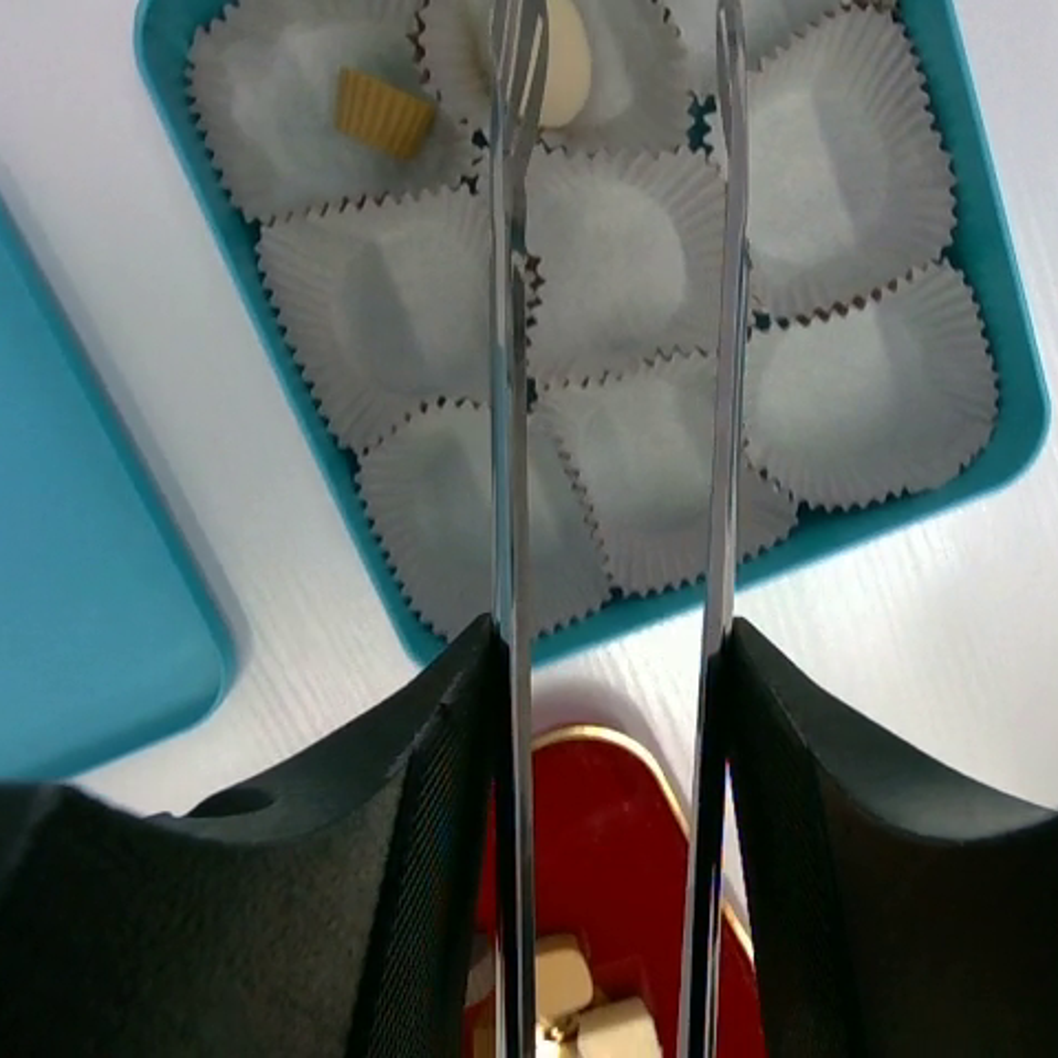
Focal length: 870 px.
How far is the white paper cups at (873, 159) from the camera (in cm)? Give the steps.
Physical span ≈ 5.3 cm
Edges: (751, 161), (945, 159)
Apparent span = sqrt((945 - 751)^2 + (161 - 159)^2) = 194 px
Distance from the camera = focal length * physical span / apparent span = 870 * 5.3 / 194 = 23.8 cm
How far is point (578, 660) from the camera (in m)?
0.289
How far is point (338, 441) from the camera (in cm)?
23.8
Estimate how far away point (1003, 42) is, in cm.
25.8
